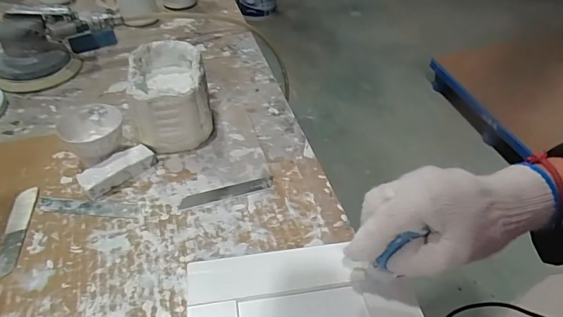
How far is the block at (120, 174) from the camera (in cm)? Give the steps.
Edges: (82, 189), (151, 150)
True size ≈ 8.3 cm
Apparent size = sqrt((151 - 82)^2 + (189 - 150)^2) = 79 px
Focal length ≈ 400 px
Depth = focal length * true size / apparent size = 400 * 8.3 / 79 = 42.0 cm
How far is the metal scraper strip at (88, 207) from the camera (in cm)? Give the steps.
Edges: (38, 203), (138, 212)
True size ≈ 9.9 cm
Apparent size = sqrt((138 - 38)^2 + (212 - 203)^2) = 100 px
Depth = focal length * true size / apparent size = 400 * 9.9 / 100 = 39.6 cm
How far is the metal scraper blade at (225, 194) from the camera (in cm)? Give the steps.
Edges: (179, 204), (272, 181)
True size ≈ 9.9 cm
Apparent size = sqrt((272 - 179)^2 + (204 - 181)^2) = 96 px
Depth = focal length * true size / apparent size = 400 * 9.9 / 96 = 41.2 cm
